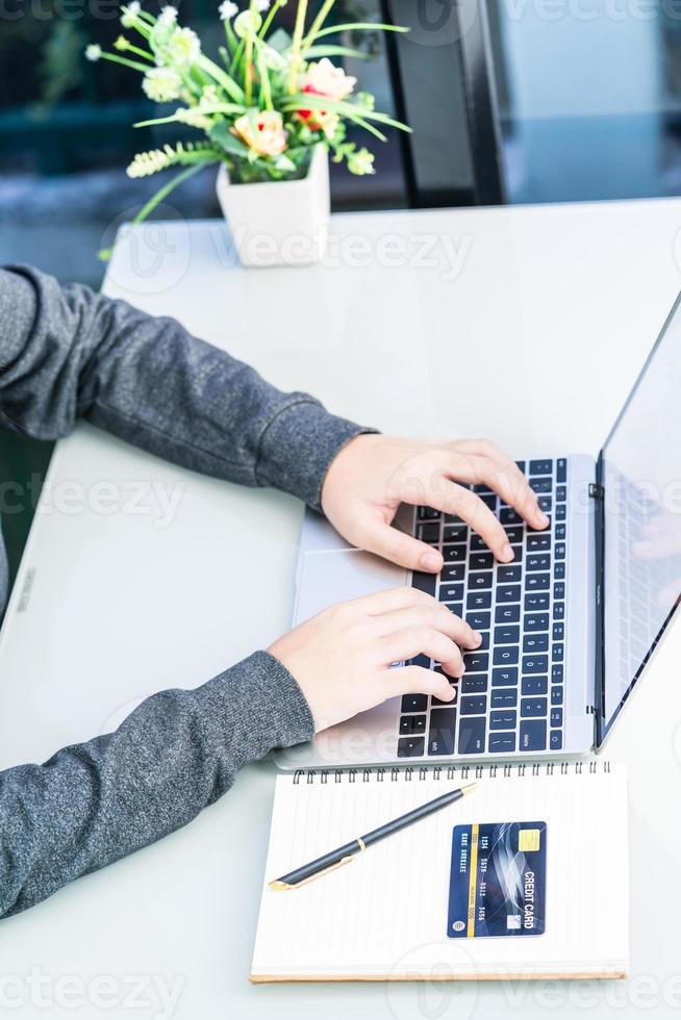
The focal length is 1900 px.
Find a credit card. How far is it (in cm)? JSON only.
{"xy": [498, 880], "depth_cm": 107.3}
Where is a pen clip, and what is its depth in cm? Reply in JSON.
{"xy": [312, 876], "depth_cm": 109.7}
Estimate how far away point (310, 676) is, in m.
1.175
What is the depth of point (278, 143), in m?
1.488
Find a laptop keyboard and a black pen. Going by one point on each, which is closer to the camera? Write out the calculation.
Laptop keyboard: at (506, 628), depth ≈ 121.5 cm
Black pen: at (362, 843), depth ≈ 110.4 cm
Compare the depths: 110.4 < 121.5
Closer to the camera: black pen
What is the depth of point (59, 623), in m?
1.293
